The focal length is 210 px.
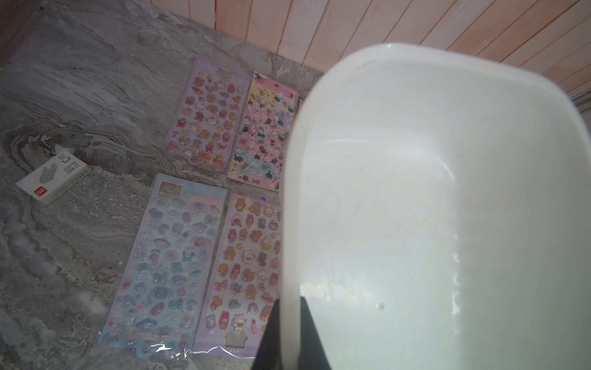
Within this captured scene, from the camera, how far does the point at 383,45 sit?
74 mm

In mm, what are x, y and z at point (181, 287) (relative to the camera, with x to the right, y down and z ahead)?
(-133, 112, 253)

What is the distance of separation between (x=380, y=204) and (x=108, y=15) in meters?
0.51

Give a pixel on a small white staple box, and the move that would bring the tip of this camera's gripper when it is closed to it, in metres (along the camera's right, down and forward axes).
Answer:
(52, 180), offset (-0.273, -0.060, 0.142)

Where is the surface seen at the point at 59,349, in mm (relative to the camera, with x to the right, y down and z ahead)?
(-229, 148, 204)

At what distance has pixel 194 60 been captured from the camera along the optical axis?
0.37 meters

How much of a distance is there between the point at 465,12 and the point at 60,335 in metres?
0.74

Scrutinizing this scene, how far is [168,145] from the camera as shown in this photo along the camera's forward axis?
0.30 meters

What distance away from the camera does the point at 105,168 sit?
270mm

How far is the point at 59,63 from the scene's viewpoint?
298mm

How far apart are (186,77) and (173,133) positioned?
10.9 cm

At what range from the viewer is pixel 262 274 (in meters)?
0.29

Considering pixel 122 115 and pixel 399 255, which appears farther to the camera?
pixel 122 115

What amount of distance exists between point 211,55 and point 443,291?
463 millimetres

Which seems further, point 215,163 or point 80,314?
point 215,163

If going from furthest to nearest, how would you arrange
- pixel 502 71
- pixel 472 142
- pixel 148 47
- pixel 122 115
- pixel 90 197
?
1. pixel 148 47
2. pixel 122 115
3. pixel 90 197
4. pixel 472 142
5. pixel 502 71

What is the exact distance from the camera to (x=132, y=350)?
0.22 metres

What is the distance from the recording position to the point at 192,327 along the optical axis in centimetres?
24.3
